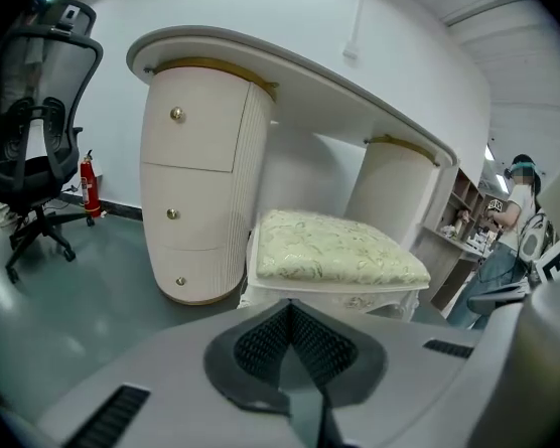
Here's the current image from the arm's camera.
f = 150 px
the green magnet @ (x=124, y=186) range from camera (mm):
Not in view
depth of the stool @ (x=336, y=249) (mm):
219
